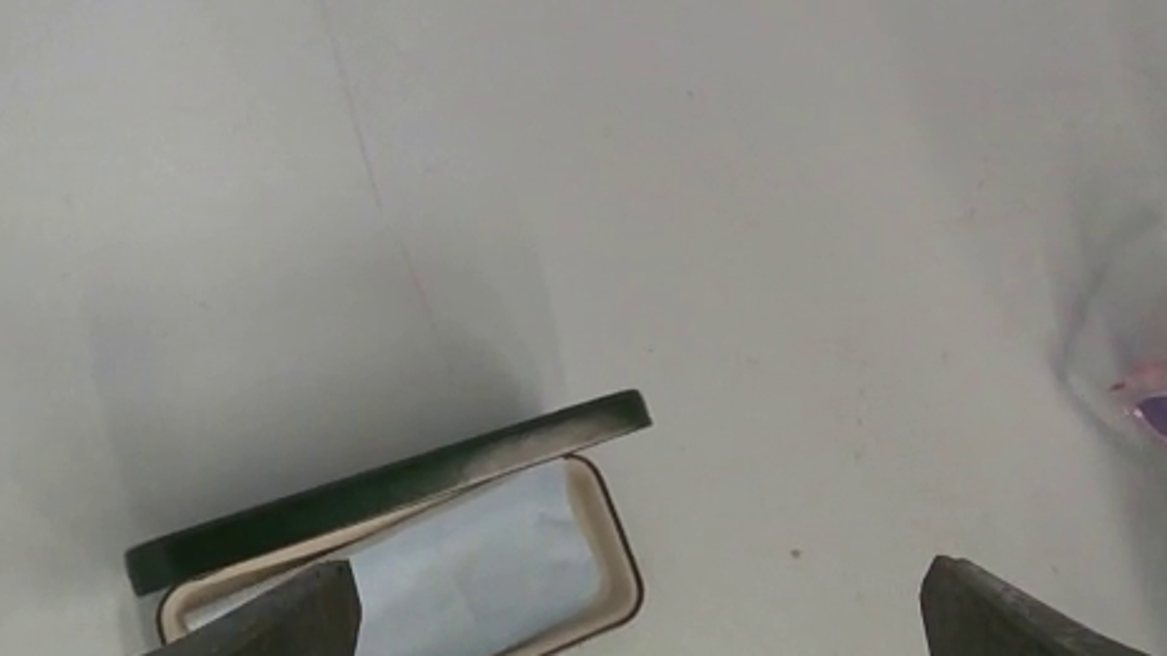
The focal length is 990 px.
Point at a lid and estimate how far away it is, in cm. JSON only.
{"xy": [255, 531], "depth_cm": 26.5}
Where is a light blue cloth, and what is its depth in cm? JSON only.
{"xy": [491, 569], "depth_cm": 36.8}
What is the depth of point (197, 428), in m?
0.346
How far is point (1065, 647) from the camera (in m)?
0.104
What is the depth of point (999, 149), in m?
0.522
